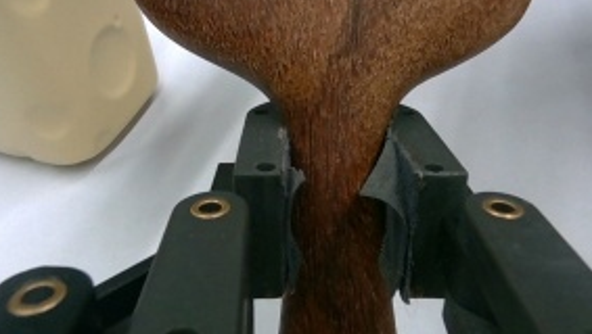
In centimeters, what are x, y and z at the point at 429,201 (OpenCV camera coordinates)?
(2.4, 0.6, 8.0)

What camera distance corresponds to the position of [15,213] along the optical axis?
0.671ft

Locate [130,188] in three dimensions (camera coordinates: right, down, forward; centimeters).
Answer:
(-7.7, 1.0, 21.2)

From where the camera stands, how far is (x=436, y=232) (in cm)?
8.2

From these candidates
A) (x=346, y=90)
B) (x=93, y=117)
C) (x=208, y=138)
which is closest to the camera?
(x=346, y=90)

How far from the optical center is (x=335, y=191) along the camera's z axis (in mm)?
95

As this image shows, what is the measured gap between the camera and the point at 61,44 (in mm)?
178

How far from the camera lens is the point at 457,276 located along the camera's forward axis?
7.9cm

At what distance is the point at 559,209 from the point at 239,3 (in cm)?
16.8

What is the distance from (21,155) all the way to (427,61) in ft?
0.666

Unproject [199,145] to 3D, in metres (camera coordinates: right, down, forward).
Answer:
(-0.049, -0.011, 0.229)

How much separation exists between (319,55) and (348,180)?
0.027 meters

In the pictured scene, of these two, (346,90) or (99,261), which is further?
(99,261)

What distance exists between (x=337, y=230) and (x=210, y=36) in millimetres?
49

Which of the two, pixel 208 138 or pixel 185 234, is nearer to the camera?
pixel 185 234

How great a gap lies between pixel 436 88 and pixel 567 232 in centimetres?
10.4

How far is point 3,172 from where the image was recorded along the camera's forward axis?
0.223 metres

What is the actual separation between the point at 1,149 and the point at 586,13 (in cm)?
36.6

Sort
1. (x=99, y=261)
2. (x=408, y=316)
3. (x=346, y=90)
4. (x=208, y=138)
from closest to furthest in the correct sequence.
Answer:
(x=346, y=90)
(x=408, y=316)
(x=99, y=261)
(x=208, y=138)

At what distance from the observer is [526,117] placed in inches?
9.22

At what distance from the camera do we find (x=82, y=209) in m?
0.204

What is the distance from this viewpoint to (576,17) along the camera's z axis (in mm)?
301

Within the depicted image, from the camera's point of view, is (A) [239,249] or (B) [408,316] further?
(B) [408,316]
